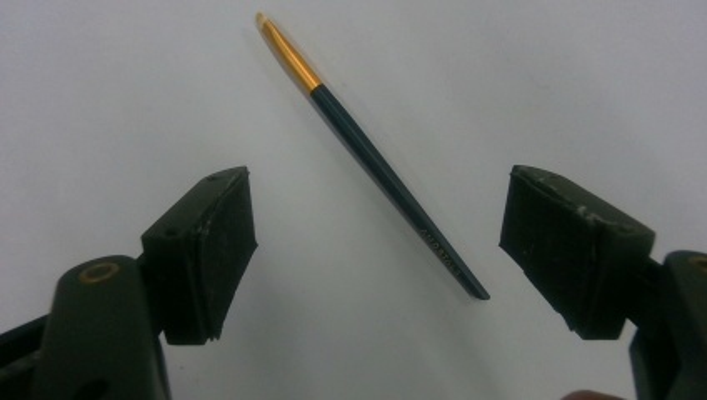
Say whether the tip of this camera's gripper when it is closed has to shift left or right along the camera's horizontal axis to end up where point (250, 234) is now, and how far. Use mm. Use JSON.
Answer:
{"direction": "left", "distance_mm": 38}

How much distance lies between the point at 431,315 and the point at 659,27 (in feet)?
0.568

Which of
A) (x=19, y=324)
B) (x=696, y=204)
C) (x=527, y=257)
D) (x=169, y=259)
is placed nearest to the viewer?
(x=169, y=259)

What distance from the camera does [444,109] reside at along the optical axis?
0.158 meters

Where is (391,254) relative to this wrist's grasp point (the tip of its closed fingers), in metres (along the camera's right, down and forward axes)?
(0.007, 0.016, 0.037)

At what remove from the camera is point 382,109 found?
156mm

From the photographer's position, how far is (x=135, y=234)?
0.470 feet

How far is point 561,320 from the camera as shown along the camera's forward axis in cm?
15.1

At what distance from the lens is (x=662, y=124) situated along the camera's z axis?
16.5cm

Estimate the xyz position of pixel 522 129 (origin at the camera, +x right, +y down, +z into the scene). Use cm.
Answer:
(7.5, -3.1, 16.0)

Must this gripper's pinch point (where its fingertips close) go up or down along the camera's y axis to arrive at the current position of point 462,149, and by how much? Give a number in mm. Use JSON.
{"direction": "up", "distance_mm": 28}

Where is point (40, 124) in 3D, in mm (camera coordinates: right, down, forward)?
(-126, -30, 145)

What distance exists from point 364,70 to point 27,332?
138 mm

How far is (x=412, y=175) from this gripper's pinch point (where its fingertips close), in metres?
0.047

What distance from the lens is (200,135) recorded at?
14.9 cm

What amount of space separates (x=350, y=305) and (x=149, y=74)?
0.418 feet

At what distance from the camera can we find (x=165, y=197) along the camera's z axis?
0.478ft

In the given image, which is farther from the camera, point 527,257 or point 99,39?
point 99,39

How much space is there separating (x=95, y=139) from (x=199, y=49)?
2.20 inches

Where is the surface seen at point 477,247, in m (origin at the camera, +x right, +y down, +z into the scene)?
(0.052, 0.020, 0.152)

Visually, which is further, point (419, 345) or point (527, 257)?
point (419, 345)

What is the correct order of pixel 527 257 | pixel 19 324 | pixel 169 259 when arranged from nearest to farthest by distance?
pixel 169 259 < pixel 527 257 < pixel 19 324

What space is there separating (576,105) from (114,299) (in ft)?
0.603

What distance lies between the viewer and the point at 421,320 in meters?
0.147

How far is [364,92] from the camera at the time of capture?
15.6cm

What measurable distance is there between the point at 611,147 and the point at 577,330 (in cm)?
11.9

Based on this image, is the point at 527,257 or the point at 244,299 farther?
the point at 244,299
